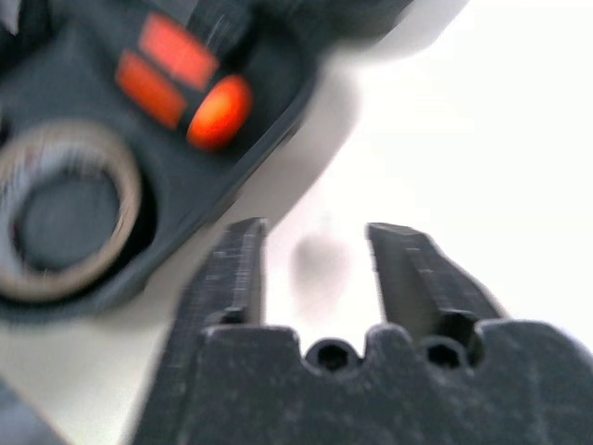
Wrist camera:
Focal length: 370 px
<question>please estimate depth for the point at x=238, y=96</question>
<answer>12.8 centimetres</answer>
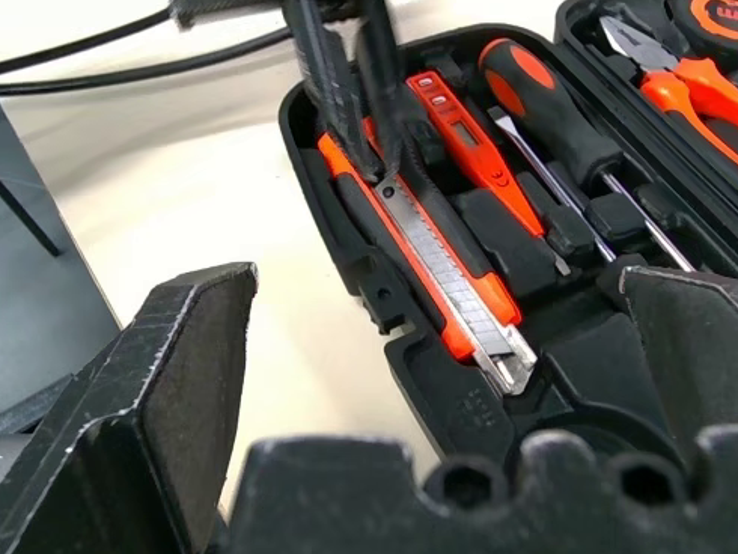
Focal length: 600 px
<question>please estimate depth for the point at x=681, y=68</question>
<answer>25.2 centimetres</answer>
